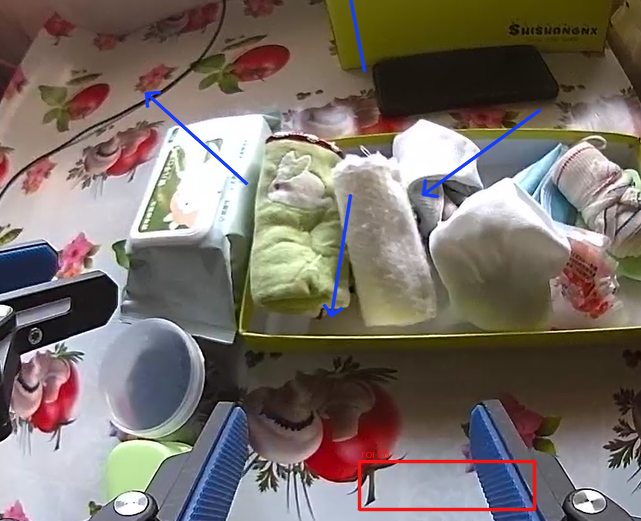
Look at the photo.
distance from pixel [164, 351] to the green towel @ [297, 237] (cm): 10.4
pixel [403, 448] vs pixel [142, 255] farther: pixel [142, 255]
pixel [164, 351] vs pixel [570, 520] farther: pixel [164, 351]
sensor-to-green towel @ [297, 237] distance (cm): 28.1
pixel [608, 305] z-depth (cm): 23.5
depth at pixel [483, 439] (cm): 10.6
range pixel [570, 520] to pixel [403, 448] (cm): 19.4
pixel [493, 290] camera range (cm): 24.4
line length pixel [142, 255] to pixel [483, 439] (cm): 25.4
